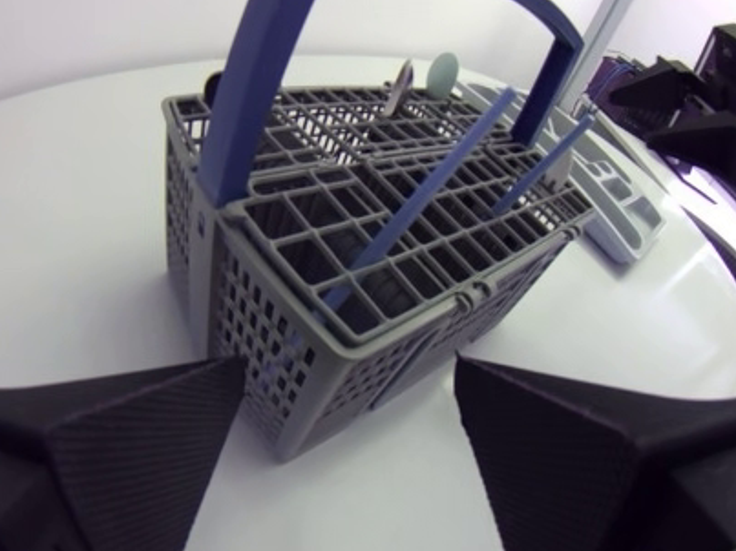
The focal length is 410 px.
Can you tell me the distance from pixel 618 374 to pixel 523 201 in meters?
0.229

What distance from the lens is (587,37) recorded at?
834mm

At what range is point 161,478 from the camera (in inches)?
2.53

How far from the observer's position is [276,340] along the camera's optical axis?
137 mm

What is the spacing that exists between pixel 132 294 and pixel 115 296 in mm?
11

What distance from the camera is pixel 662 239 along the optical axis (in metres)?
0.611

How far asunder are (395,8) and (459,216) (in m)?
0.659

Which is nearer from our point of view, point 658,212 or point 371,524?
point 371,524

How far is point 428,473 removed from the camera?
21.5cm

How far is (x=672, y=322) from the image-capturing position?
43.3cm

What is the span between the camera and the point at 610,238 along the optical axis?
44.8 cm

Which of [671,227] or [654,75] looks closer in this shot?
[654,75]

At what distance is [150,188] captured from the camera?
0.941 ft

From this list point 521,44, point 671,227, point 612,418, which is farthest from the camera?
point 521,44

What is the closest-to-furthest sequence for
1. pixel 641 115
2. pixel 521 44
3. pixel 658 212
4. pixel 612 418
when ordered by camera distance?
pixel 612 418 < pixel 658 212 < pixel 521 44 < pixel 641 115

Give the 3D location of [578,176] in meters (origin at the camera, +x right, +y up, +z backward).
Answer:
(0.303, 0.140, -0.529)

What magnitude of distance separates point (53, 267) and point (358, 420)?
0.215 meters

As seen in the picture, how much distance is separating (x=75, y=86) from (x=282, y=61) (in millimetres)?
417

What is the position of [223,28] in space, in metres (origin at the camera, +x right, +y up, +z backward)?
(-0.195, 0.335, -0.466)

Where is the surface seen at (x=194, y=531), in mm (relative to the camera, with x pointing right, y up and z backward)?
(-79, -120, -154)

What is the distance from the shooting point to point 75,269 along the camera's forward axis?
21.8cm

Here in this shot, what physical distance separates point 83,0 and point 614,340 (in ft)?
2.195
